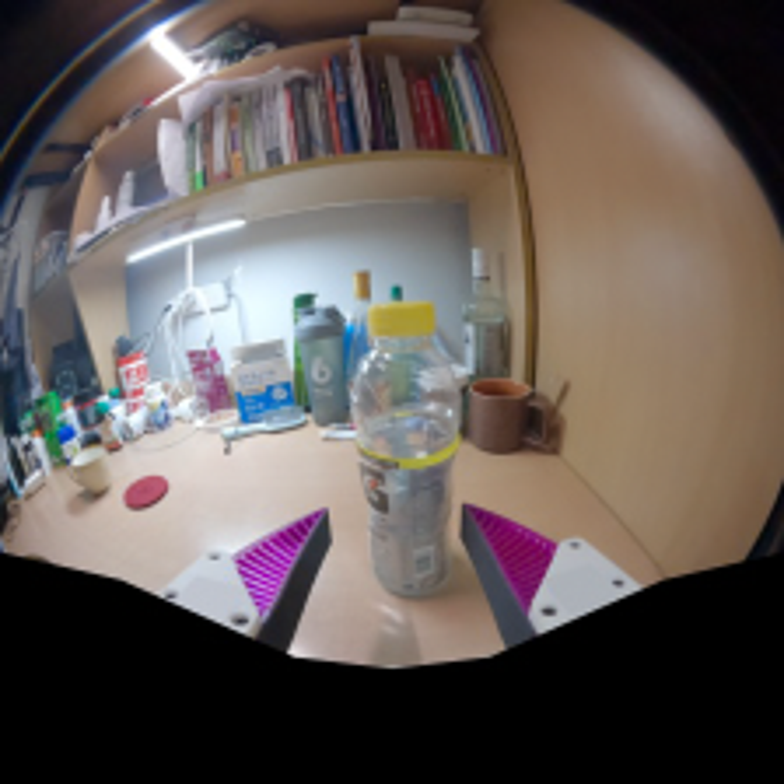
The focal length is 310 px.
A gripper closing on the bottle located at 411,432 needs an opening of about 62 mm.
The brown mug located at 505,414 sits 429 mm from the camera.
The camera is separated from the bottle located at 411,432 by 175 mm.
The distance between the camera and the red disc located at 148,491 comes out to 338 mm.
